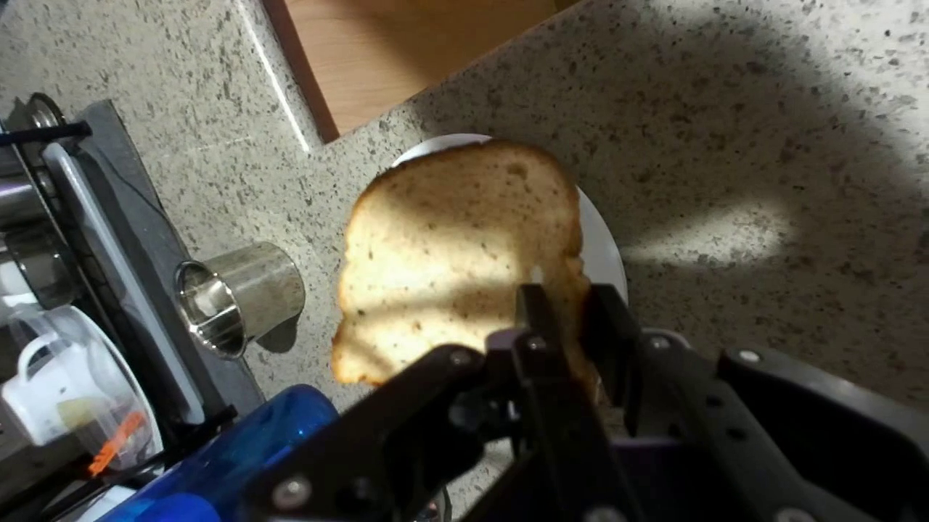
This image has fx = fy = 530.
### Is the bread positioned on the right or on the left of the metal cup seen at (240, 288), as seen in the image?
right

### which way does the metal cup need to move to get to the white plate seen at (604, 270)? left or right?
right

### Does the metal cup have to move farther from or closer to the camera to get to the bread?
closer

